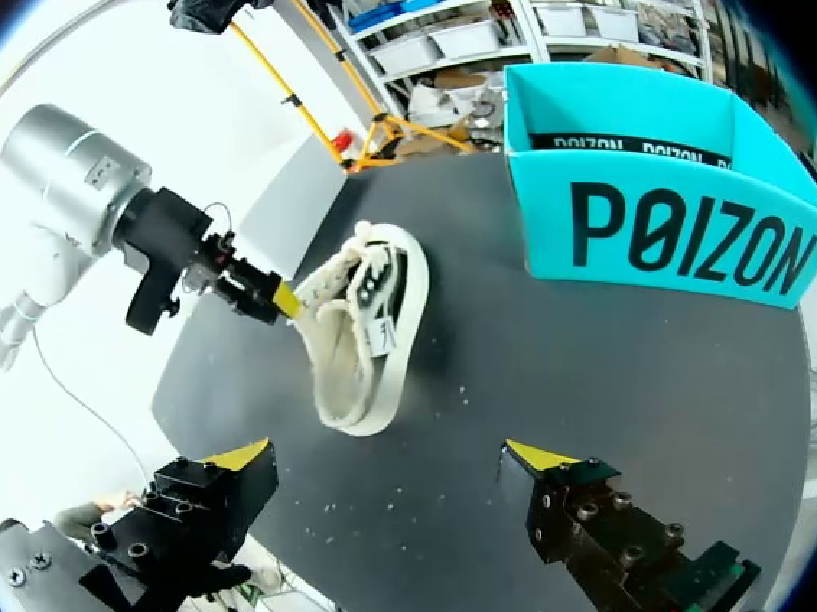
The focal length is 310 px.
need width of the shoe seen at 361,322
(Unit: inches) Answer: about 4.8in
